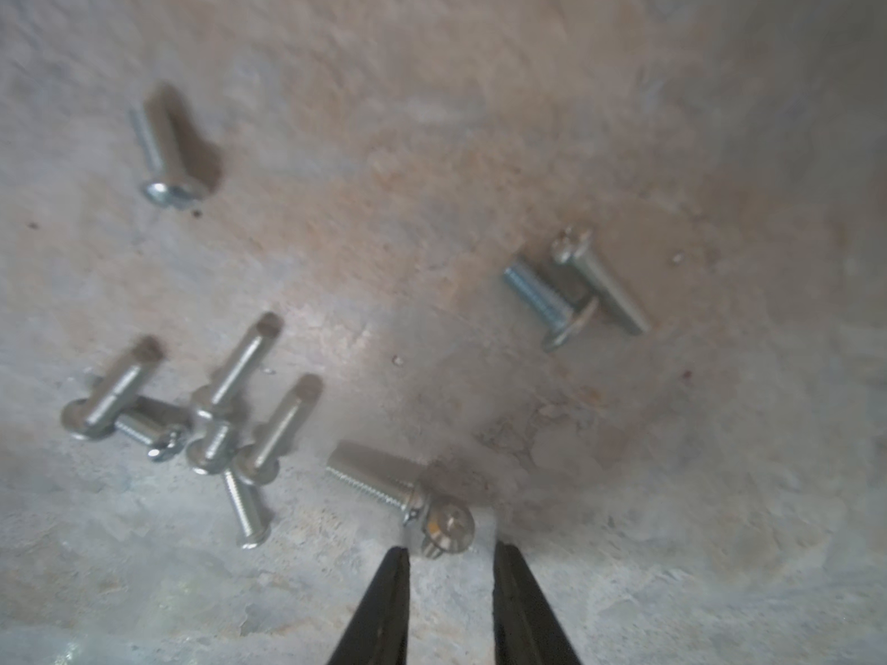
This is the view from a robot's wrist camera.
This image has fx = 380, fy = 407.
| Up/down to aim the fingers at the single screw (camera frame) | Up |
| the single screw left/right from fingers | Left by 46 millimetres |
